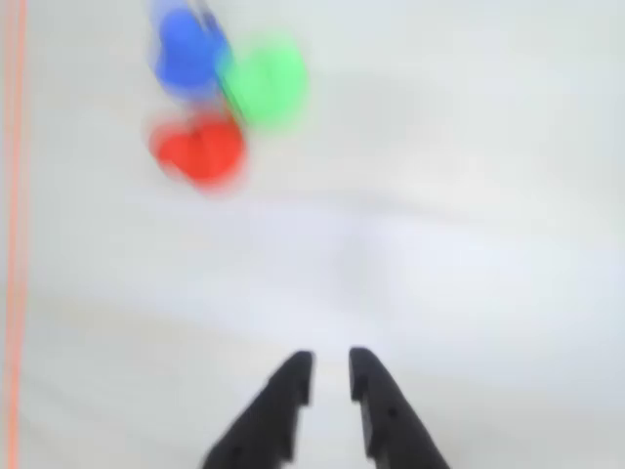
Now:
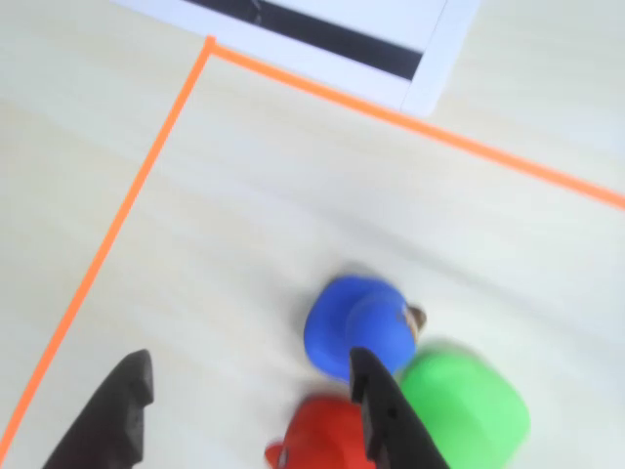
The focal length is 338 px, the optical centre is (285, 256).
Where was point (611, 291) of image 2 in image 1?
[366, 83]
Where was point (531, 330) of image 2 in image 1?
[319, 127]
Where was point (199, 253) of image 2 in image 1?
[95, 155]
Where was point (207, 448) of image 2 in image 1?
[139, 272]
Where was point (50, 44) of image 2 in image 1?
out of view
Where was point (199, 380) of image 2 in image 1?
[122, 236]
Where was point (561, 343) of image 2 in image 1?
[338, 128]
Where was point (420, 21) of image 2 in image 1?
out of view
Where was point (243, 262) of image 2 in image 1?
[128, 150]
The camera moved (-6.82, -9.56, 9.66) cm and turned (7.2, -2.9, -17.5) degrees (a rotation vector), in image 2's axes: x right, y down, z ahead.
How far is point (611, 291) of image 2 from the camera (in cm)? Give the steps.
Same point in image 1: (366, 83)
Lens distortion: small
Corrected for the turn = (366, 83) rotated by (-7.2, 2.9, 17.5) degrees = (420, 164)
Parallax in x = 420 - 611 = -191 px
Pixels from centre = 420 - 285 = 135 px
Depth = (focal length * move right - pixels from centre * move ahead) / parallax = (338 * (-6.82) - 135 * 9.66) / (-191) = (-2305.16 - 1304.1) / (-191) = -3609.26 / (-191) = 18.9 cm
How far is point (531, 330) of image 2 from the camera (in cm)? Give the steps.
Same point in image 1: (319, 127)
Lens distortion: small
Corrected for the turn = (319, 127) rotated by (-7.2, 2.9, 17.5) degrees = (365, 190)
Parallax in x = 365 - 531 = -166 px
Pixels from centre = 365 - 285 = 80 px
Depth = (focal length * move right - pixels from centre * move ahead) / parallax = (338 * (-6.82) - 80 * 9.66) / (-166) = (-2305.16 - 772.8) / (-166) = -3077.96 / (-166) = 18.5 cm
